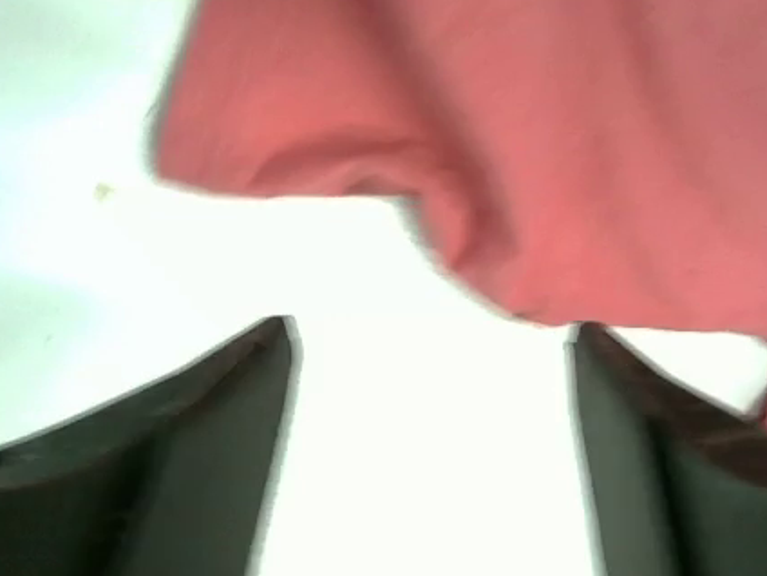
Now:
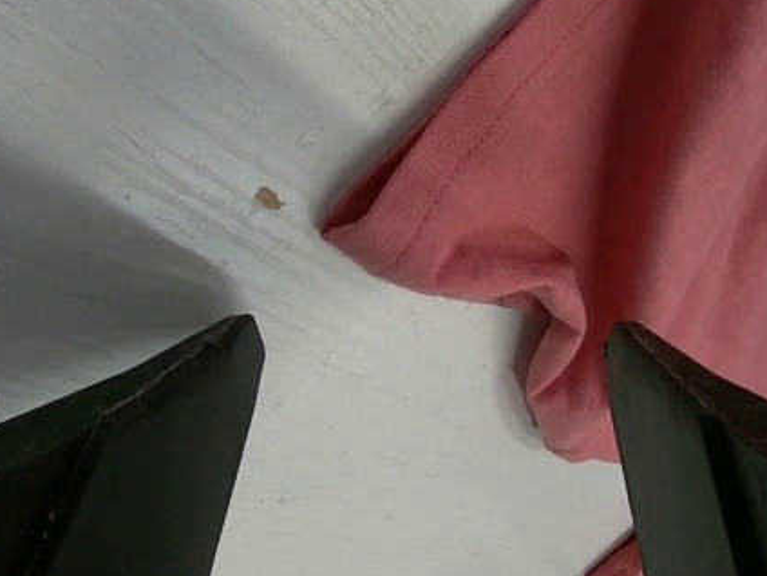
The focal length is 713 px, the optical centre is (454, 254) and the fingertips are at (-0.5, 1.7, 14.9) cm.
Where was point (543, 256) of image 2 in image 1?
[390, 141]
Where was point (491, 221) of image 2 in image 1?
[303, 130]
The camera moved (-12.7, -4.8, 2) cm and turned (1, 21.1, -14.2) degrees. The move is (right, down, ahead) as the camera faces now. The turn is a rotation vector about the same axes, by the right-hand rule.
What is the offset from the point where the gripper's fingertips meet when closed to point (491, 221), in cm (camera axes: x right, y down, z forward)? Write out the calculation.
Same point in image 1: (303, 130)
Lens distortion: small
Without the rotation = (303, 130) rotated by (-1, -21.1, 14.2) degrees = (37, 50)
Parallax in x = 37 - 491 = -454 px
Pixels from centre = 37 - 454 = -417 px
Depth = (focal length * move right - pixels from centre * move ahead) / parallax = (713 * (-12.7) - (-417) * 2) / (-454) = (-9055.1 - (-834)) / (-454) = -8221.1 / (-454) = 18.1 cm
Right of the camera = (x - centre x) * depth / focal length = (491 - 454) * 18.1 / 713 = 0.9 cm
Down from the camera = (y - centre y) * depth / focal length = (221 - 254) * 18.1 / 713 = -0.8 cm
From the fingertips = (right, down, depth) - fingertips = (0.9, -0.8, 18.1) - (-0.5, 1.7, 14.9) = (1.4, -2.5, 3.2) cm
Between the fingers? no
